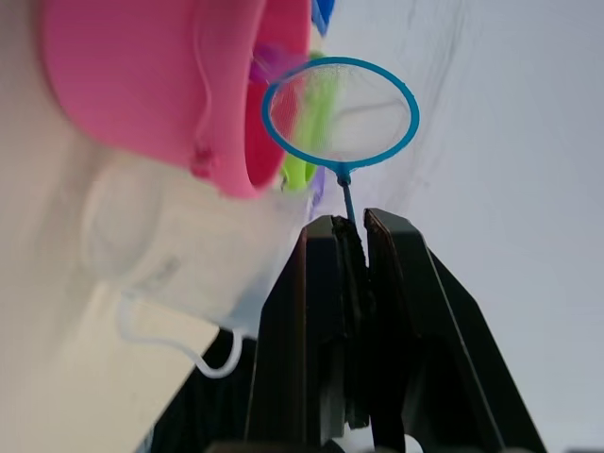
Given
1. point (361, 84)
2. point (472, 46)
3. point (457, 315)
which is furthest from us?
point (472, 46)

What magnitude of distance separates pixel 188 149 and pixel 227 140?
0.021 m

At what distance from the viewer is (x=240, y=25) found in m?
0.126

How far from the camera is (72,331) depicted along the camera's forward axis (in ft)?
0.805

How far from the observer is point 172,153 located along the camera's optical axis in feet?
0.528

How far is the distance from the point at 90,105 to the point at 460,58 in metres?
0.563

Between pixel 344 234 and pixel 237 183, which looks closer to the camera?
pixel 344 234

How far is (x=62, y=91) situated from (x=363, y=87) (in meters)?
0.141

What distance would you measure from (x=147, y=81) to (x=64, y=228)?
11.7 centimetres

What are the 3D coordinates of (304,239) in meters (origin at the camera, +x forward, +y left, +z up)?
(0.074, 0.000, -0.003)

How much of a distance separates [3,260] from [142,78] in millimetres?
122

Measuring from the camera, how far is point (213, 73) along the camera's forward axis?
0.133 metres

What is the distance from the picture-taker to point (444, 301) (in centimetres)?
6.2

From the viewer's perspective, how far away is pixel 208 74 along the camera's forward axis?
0.440 feet

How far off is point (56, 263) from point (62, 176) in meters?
0.054

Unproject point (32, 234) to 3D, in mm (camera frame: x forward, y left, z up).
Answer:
(193, 143, -6)

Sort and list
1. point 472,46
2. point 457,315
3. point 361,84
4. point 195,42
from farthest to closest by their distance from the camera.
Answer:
point 472,46 > point 361,84 > point 195,42 > point 457,315

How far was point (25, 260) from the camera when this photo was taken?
0.195m

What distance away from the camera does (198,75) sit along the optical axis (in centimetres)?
13.7

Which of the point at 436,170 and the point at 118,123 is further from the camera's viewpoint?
the point at 436,170

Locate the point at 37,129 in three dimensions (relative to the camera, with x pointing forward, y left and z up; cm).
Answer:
(17.2, 12.5, 4.4)

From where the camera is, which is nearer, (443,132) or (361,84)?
(361,84)

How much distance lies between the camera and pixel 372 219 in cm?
7.9
